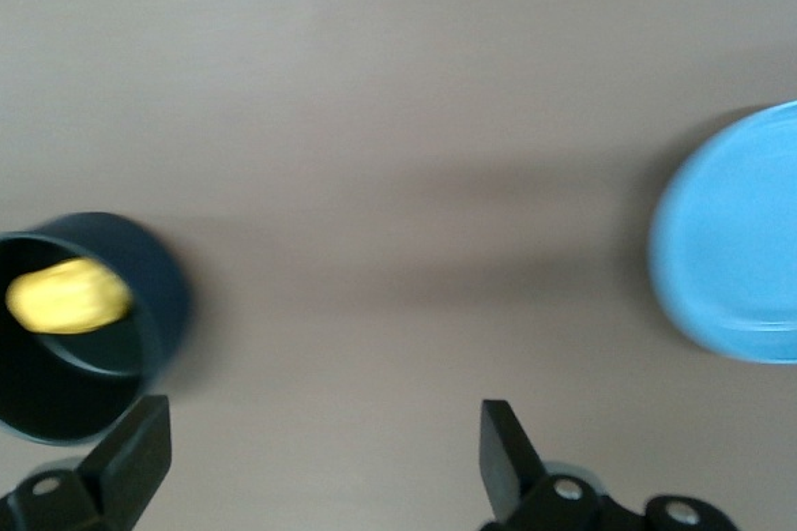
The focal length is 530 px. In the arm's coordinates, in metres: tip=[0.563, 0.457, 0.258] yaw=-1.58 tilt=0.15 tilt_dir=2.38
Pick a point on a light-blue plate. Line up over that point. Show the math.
Light-blue plate: at (722, 236)
Going straight down, the gripper lands at: (382, 217)
Error right in the image ≈ 0.254 m
Error up in the image ≈ -0.010 m
Image right, in the arm's axes = (cos(yaw), sin(yaw)) = (cos(-1.58), sin(-1.58)) = (-0.009, -1.000)
Image up, in the arm's axes = (-sin(yaw), cos(yaw)) = (1.000, -0.009)
Move = error right × image right + error up × image up = 0.254 × (-0.009, -1.000) + (-0.010) × (1.000, -0.009) = (-0.012, -0.254) m
Target = tip + move = (0.563, 0.457) + (-0.012, -0.254) = (0.551, 0.203) m
Length of the move = √((-0.012)² + (-0.254)²) = 0.254 m
Lined up already (within 0.02 m)? 0.254 ≥ 0.02, so no
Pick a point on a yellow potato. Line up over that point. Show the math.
Yellow potato: at (71, 297)
Going straight down, the gripper lands at: (382, 217)
Error right in the image ≈ -0.232 m
Error up in the image ≈ -0.051 m
Image right, in the arm's axes = (cos(yaw), sin(yaw)) = (cos(-1.58), sin(-1.58)) = (-0.009, -1.000)
Image up, in the arm's axes = (-sin(yaw), cos(yaw)) = (1.000, -0.009)
Move = error right × image right + error up × image up = -0.232 × (-0.009, -1.000) + (-0.051) × (1.000, -0.009) = (-0.049, 0.232) m
Target = tip + move = (0.563, 0.457) + (-0.049, 0.232) = (0.514, 0.689) m
Length of the move = √((-0.049)² + 0.232²) = 0.237 m
Lined up already (within 0.02 m)? 0.237 ≥ 0.02, so no
